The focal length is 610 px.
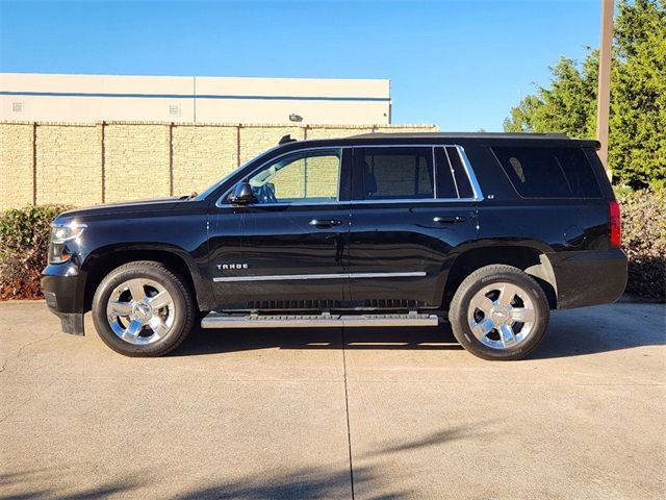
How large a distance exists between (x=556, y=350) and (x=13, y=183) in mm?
19277

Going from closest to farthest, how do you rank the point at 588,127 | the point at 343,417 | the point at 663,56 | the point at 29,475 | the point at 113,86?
the point at 29,475, the point at 343,417, the point at 663,56, the point at 588,127, the point at 113,86

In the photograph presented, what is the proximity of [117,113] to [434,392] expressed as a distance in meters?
44.1

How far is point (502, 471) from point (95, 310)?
3750 millimetres

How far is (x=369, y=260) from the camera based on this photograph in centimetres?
551

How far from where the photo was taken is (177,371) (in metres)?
5.22

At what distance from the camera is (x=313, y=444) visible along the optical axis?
150 inches

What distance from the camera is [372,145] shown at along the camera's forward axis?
5.70 metres

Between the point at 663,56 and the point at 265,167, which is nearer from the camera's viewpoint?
the point at 265,167

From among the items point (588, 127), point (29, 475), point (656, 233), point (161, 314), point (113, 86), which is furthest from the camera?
point (113, 86)

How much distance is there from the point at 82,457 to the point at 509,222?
390 centimetres

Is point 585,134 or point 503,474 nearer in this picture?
point 503,474

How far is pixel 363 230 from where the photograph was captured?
18.0 ft

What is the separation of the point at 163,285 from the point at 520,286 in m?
3.21

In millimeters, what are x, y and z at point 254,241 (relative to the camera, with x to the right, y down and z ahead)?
(-702, -79, 5473)

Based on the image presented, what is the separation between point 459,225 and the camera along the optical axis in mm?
5492

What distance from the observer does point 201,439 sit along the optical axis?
386cm

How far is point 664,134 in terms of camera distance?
19.4 metres

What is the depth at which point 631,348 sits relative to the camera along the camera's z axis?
6102mm

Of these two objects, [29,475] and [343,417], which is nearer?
[29,475]

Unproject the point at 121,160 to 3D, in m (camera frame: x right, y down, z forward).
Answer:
(-6.76, -2.84, 19.55)

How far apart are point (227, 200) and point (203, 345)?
154cm

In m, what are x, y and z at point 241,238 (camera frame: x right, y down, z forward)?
(-0.81, -0.11, 5.46)
